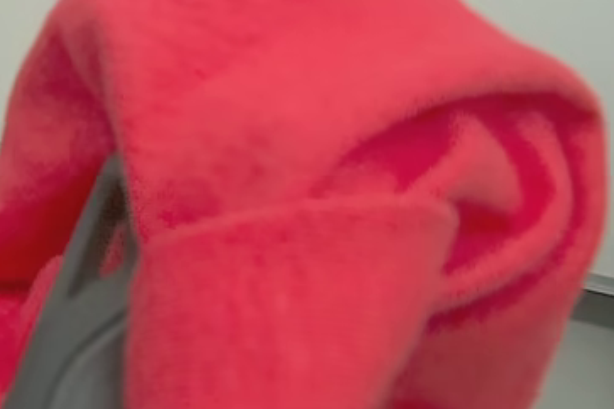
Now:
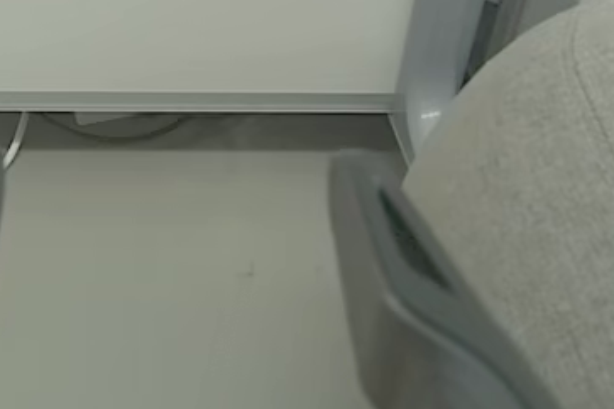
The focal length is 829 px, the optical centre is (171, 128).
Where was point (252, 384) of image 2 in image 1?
out of view
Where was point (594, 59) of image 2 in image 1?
out of view
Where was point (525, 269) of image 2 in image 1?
out of view
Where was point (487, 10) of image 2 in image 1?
out of view
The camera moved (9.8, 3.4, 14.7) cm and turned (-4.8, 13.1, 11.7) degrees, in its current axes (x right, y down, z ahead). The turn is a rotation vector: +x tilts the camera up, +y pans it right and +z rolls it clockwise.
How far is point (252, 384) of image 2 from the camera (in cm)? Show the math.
Match in image 1: out of view, so can't triangulate
Depth ≈ 56.6 cm
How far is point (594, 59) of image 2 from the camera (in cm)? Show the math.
Match in image 1: out of view, so can't triangulate
Depth ≈ 28.1 cm
